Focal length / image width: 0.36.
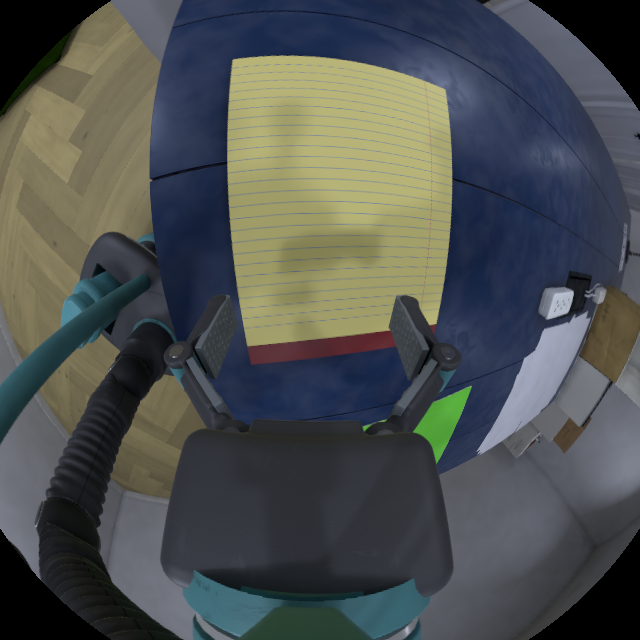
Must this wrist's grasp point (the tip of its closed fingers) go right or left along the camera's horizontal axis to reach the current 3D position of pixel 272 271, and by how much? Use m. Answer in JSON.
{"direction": "left", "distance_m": 0.036}

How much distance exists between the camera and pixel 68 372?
0.875 metres

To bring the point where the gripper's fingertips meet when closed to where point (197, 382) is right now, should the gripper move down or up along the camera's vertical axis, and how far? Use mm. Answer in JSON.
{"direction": "down", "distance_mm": 30}

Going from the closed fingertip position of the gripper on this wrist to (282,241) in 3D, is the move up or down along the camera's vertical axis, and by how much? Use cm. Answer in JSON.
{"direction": "up", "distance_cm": 5.8}

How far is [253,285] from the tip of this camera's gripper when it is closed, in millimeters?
78

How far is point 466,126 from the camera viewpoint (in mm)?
155

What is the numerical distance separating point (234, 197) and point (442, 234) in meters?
0.197

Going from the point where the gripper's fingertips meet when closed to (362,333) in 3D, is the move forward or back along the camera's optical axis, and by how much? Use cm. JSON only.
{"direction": "forward", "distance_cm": 9.5}

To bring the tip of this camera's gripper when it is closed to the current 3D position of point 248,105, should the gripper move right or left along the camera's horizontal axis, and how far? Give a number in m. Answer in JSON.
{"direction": "left", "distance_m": 0.053}

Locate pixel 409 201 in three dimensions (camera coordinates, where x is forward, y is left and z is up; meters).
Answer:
(0.181, -0.082, 0.109)

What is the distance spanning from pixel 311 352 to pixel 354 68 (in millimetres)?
284

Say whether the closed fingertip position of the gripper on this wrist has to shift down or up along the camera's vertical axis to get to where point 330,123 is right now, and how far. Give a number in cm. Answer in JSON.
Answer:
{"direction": "up", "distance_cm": 15.5}

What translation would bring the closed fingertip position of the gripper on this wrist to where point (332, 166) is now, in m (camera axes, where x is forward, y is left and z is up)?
(0.022, -0.014, 0.119)

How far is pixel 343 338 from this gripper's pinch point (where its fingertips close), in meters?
0.100

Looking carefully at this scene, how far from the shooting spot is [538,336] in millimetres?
345

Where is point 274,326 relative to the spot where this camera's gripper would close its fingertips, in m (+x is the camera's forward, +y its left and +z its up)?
(0.073, 0.038, -0.012)

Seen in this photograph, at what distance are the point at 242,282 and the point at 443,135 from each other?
245 millimetres

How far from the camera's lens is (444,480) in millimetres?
2003

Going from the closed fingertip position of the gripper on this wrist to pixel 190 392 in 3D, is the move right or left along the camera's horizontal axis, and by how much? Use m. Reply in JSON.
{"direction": "left", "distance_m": 0.050}

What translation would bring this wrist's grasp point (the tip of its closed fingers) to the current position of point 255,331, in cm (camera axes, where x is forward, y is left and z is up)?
(7.2, 5.6, -1.7)
